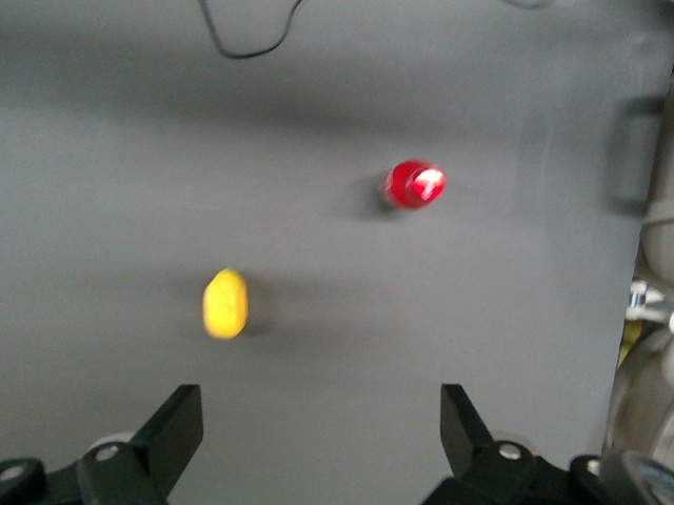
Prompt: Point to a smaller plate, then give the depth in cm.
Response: Not in the image.

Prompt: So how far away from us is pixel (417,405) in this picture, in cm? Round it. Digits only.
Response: 57

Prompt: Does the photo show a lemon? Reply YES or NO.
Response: YES.

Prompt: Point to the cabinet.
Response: No cabinet visible.

